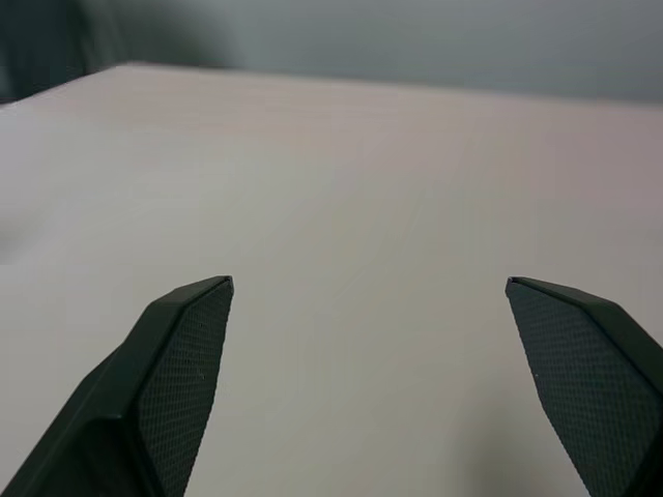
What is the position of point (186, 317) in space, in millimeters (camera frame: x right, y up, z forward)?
(-25, -13, 74)

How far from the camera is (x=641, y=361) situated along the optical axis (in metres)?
0.062

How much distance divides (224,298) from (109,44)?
1023mm

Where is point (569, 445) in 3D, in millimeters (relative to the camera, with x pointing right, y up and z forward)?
(46, -37, 76)

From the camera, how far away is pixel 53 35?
2.779 ft

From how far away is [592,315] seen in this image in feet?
0.238

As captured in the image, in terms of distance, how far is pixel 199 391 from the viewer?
7.8 centimetres

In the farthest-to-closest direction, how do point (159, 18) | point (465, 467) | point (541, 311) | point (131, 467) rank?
1. point (159, 18)
2. point (465, 467)
3. point (541, 311)
4. point (131, 467)

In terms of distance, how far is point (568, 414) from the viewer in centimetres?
7.7

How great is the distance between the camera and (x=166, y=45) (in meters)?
0.868

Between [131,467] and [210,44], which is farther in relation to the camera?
[210,44]

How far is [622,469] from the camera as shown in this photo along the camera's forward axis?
2.47 inches

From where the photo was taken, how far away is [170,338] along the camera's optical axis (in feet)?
0.220

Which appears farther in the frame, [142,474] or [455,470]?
[455,470]

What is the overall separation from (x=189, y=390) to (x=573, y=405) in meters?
0.071

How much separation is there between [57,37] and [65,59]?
4.2 centimetres

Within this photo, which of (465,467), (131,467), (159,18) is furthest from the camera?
(159,18)

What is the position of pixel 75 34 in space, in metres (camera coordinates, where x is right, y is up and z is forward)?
(-0.526, 0.448, 0.846)

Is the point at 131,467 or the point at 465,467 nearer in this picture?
the point at 131,467

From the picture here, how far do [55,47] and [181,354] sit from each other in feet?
3.457

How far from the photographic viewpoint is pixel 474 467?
11.8 centimetres
